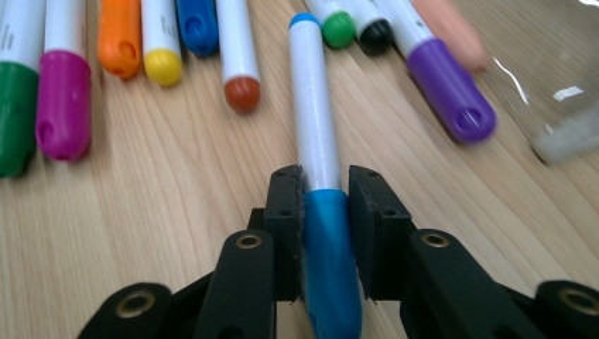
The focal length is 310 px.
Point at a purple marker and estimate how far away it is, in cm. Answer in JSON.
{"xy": [458, 102], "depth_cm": 11.7}
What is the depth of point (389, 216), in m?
0.067
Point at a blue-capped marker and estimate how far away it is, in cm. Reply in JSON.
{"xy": [197, 17], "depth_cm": 13.6}
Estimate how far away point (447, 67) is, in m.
0.123
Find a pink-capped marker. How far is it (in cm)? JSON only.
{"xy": [62, 120], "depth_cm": 11.3}
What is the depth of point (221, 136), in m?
0.127
